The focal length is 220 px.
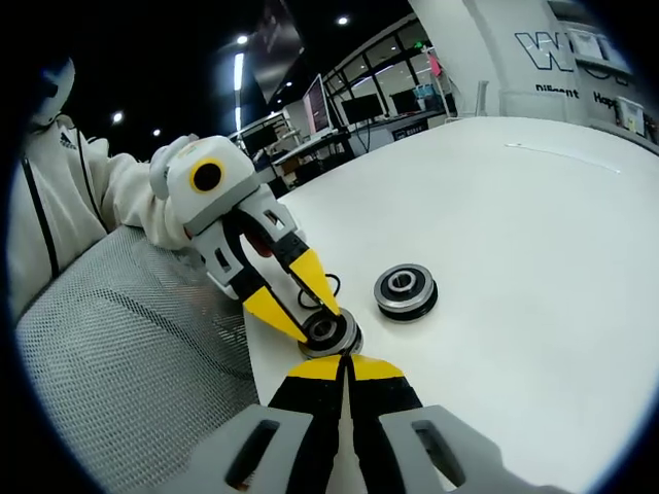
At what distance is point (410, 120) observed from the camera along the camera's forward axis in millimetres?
1861

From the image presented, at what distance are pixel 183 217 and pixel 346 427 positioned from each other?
0.16 metres

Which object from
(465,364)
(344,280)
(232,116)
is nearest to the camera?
(465,364)

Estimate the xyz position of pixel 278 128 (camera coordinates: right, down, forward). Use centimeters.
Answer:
(-152.8, -318.2, 473.1)

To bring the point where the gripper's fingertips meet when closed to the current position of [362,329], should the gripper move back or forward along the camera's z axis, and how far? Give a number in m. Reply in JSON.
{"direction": "forward", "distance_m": 0.022}

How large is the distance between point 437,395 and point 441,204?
0.22 meters

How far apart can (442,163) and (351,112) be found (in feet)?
8.33

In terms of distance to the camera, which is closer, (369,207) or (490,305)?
(490,305)

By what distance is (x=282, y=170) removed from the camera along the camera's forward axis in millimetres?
3780

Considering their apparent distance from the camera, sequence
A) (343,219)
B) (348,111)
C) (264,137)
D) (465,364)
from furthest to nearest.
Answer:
(264,137)
(348,111)
(343,219)
(465,364)

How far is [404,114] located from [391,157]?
2.09m

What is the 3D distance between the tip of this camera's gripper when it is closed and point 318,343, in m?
0.02

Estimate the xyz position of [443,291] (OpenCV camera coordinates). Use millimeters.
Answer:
(76, 28, 144)

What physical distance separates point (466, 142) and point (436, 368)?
552mm

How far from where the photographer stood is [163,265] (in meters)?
0.20

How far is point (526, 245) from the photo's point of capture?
13.4 cm

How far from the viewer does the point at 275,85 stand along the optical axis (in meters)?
0.70

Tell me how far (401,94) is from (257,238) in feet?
11.66

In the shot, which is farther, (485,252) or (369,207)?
(369,207)

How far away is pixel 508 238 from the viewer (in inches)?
5.94

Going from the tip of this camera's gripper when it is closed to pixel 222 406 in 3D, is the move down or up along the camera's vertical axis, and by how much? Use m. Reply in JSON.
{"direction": "down", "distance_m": 0.059}

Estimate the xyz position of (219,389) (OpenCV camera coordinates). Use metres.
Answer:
(-0.101, 0.116, 0.138)

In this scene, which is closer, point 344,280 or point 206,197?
point 206,197

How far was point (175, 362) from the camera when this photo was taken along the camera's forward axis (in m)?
0.12

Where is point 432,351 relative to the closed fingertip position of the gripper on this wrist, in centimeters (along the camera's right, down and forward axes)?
(5.2, -0.3, -1.4)

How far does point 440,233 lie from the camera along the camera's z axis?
19.8 cm

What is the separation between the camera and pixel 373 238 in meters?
0.24
